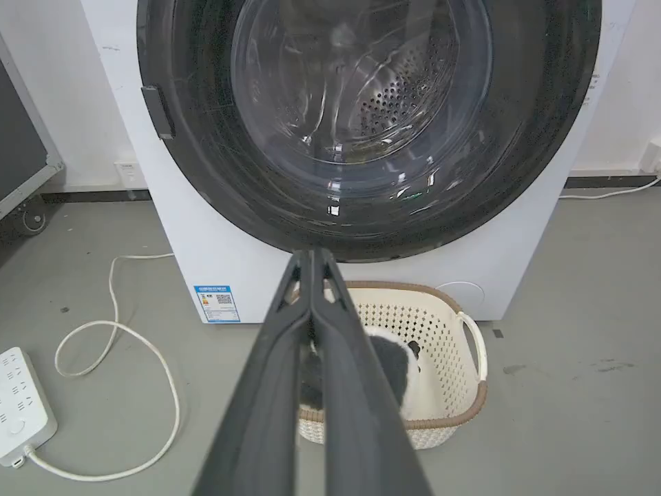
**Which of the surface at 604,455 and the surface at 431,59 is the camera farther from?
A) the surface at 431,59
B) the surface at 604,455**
B)

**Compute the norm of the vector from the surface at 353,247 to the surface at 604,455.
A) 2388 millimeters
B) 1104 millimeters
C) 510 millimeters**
C)

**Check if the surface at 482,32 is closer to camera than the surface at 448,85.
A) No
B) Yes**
B)

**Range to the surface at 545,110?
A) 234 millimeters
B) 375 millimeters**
B)

